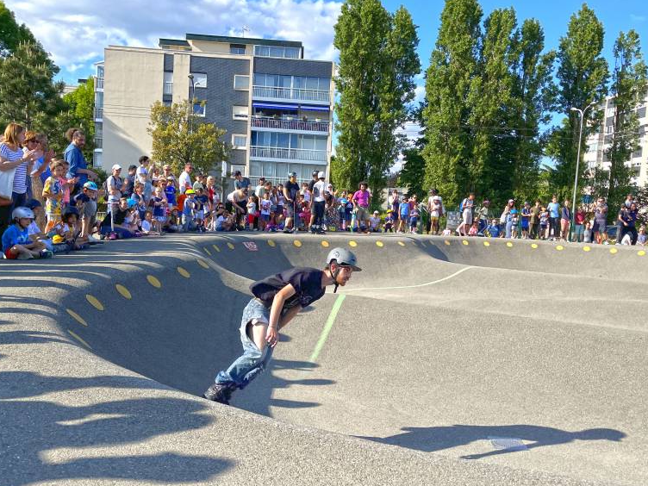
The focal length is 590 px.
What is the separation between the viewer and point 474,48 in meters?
31.4

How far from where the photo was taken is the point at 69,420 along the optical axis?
349 centimetres

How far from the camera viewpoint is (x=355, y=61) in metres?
32.3

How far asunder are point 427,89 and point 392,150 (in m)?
3.83

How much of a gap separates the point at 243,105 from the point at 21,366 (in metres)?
50.5

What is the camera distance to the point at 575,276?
46.6 ft

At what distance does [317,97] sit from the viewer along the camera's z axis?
5489cm

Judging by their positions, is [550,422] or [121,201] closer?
[550,422]

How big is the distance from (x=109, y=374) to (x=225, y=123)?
5033 centimetres

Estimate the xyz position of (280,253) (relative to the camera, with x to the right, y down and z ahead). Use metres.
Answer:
(-1.20, 0.29, 16.32)

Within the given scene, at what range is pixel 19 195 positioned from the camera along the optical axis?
898 centimetres

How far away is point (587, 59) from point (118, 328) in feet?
104

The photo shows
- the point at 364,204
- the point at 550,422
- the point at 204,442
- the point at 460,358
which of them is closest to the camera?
the point at 204,442

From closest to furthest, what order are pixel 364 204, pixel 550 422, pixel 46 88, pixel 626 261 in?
pixel 550 422 → pixel 626 261 → pixel 364 204 → pixel 46 88

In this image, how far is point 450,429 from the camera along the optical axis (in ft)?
19.9

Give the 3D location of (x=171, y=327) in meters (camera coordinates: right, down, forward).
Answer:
(-2.01, 1.10, 7.80)

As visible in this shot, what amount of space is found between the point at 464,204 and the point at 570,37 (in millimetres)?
14515

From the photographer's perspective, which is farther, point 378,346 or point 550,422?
point 378,346

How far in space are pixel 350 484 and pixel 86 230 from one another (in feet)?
31.1

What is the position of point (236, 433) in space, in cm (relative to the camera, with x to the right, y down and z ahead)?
(-51, 110, 345)

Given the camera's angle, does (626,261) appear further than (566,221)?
No

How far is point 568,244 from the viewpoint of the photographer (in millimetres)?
20096

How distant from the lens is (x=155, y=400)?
3822mm
